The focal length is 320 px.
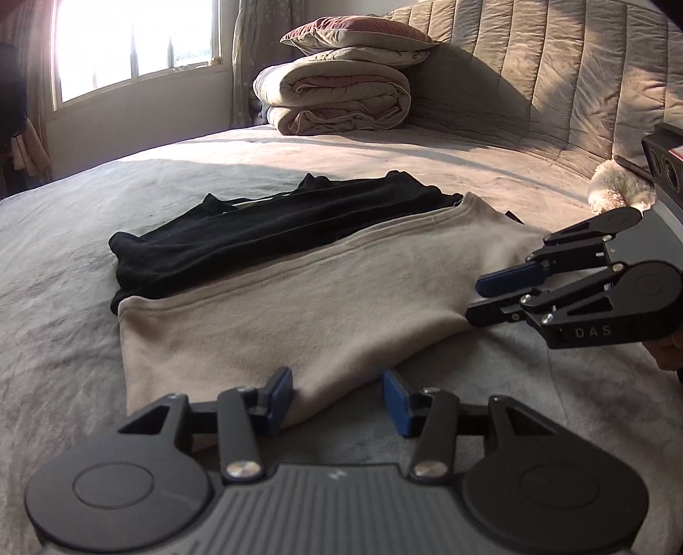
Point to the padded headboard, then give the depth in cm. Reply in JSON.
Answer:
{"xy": [555, 85], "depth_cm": 63.9}

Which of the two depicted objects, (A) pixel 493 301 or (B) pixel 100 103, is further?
(B) pixel 100 103

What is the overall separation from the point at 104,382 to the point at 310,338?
13.6 cm

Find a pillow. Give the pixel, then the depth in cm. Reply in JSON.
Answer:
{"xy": [353, 35], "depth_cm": 88.0}

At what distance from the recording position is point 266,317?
7.64 inches

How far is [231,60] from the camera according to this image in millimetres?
1910

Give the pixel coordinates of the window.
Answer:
(135,42)

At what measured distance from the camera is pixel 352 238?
0.916ft

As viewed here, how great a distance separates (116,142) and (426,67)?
212.8cm

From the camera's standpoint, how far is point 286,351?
171 millimetres

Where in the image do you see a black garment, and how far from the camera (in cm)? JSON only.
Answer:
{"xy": [272, 225], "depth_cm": 29.4}

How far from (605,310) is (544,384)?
5.7 centimetres

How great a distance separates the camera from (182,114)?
1.966 m

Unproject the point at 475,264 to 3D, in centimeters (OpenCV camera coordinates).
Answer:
(11.3, -1.2, 25.3)

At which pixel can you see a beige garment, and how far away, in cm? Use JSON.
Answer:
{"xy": [298, 307], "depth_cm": 20.6}

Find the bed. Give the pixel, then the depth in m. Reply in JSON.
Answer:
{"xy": [63, 255], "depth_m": 0.309}

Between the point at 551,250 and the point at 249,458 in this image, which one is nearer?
the point at 249,458

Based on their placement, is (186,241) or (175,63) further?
(175,63)

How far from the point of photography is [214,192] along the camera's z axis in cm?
46.3

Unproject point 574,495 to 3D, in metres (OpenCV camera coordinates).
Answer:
(0.047, 0.042, 0.039)

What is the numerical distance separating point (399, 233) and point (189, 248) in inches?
7.52

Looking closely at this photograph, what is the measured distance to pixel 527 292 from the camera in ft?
0.573

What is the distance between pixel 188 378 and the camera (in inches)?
5.88
